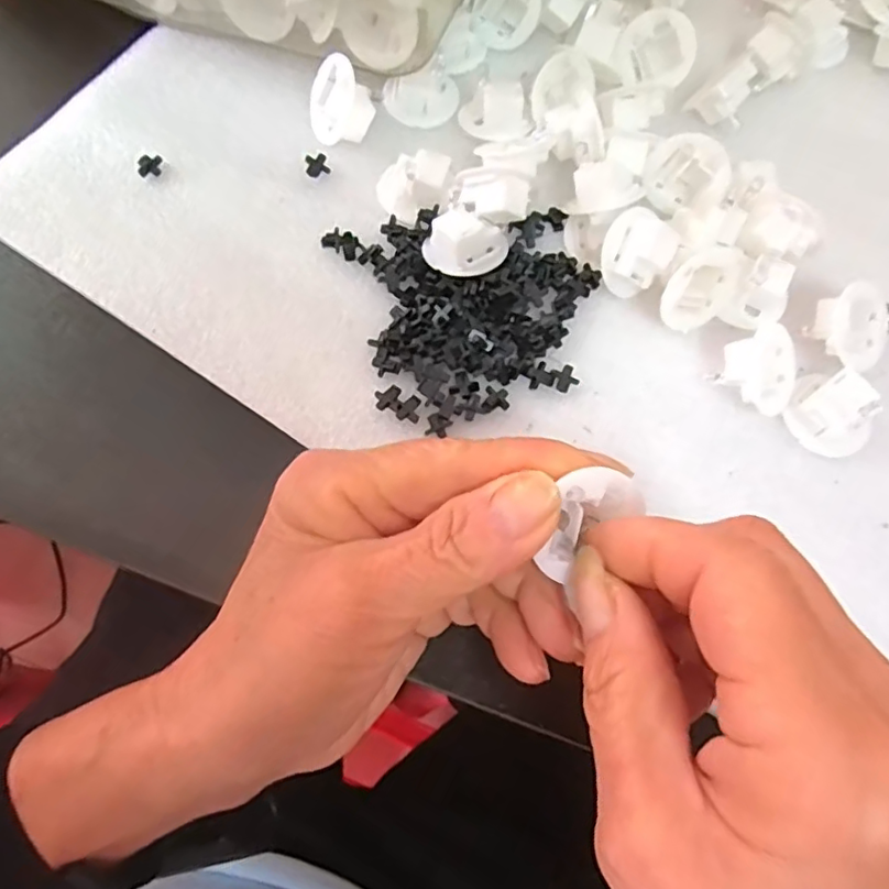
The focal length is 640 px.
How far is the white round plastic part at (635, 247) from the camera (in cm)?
24.5
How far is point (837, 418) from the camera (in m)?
0.225
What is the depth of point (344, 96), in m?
0.262
